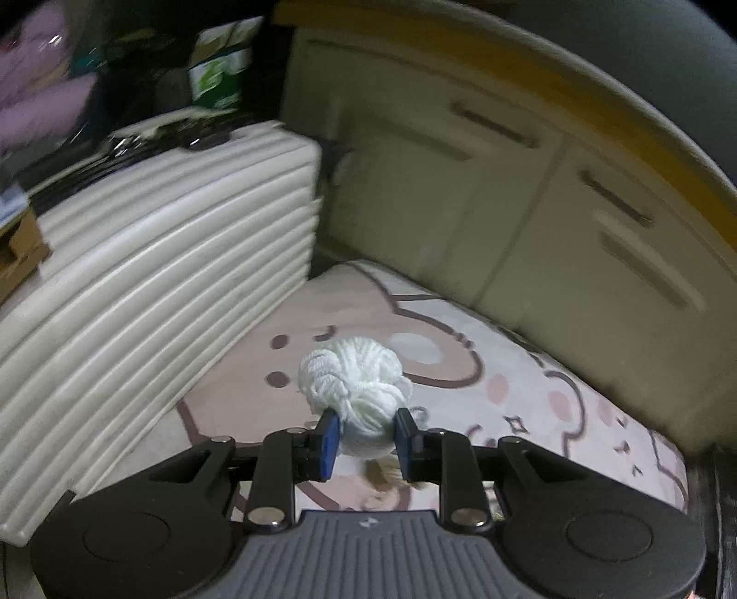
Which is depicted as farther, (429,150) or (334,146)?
(429,150)

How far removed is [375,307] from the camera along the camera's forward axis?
0.45 metres

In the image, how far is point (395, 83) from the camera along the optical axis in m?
0.33

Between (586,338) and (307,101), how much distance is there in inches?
20.33

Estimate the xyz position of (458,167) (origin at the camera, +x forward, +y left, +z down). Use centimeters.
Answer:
(37.3, -11.0, -20.6)

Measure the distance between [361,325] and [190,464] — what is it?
347mm

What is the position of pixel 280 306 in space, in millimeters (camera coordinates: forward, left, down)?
(419, 109, -38)

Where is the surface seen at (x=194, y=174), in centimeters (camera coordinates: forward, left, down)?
(21.9, 13.3, -12.5)

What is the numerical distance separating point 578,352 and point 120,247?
547mm

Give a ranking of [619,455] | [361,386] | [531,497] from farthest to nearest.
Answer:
[619,455]
[361,386]
[531,497]

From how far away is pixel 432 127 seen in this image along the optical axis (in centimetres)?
35.2

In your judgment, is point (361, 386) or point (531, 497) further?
point (361, 386)

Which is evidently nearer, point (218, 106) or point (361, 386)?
point (361, 386)

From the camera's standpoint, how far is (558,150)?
30.0cm

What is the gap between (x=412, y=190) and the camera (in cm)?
42.0

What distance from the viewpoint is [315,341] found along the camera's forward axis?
15.27 inches

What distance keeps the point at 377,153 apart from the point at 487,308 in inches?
10.54

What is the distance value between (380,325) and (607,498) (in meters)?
0.38

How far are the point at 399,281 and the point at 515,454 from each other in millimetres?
415

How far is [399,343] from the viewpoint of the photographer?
0.42 meters

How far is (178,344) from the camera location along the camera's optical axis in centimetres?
27.4

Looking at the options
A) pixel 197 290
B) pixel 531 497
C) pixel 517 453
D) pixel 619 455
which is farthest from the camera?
pixel 619 455

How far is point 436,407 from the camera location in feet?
1.20
